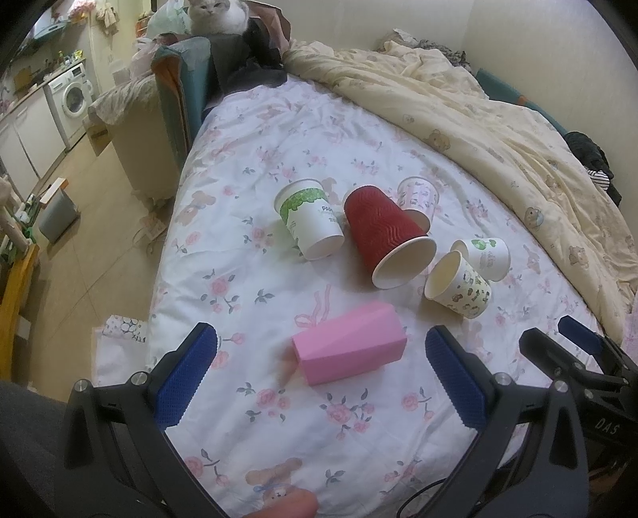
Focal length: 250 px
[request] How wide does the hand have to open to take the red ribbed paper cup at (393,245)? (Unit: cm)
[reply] 7.2 cm.
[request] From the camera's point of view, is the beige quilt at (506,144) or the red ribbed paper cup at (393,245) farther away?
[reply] The beige quilt.
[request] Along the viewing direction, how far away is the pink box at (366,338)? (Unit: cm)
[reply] 20.0 cm.
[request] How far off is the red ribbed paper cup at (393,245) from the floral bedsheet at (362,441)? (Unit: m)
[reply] 0.200 m.
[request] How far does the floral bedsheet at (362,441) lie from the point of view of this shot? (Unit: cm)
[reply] 18.3 cm.
